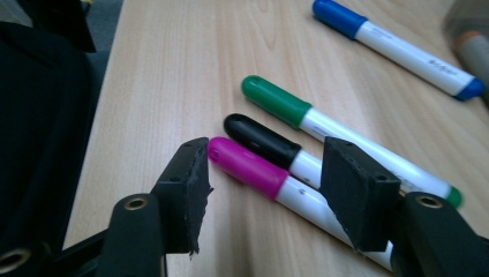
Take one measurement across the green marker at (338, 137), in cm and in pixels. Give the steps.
Real size: about 13.5 cm
Edge pixels: (242, 82), (458, 206)
Size in pixels = sqrt((458 - 242)^2 + (206 - 82)^2) = 249 px
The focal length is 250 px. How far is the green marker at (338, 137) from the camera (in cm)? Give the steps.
Distance = focal length * real size / size in pixels = 250 * 13.5 / 249 = 13.6 cm
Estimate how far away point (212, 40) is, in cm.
20.0
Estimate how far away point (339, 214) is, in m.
0.08
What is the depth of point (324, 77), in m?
0.18
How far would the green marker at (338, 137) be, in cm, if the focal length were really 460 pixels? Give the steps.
Distance = focal length * real size / size in pixels = 460 * 13.5 / 249 = 24.9 cm
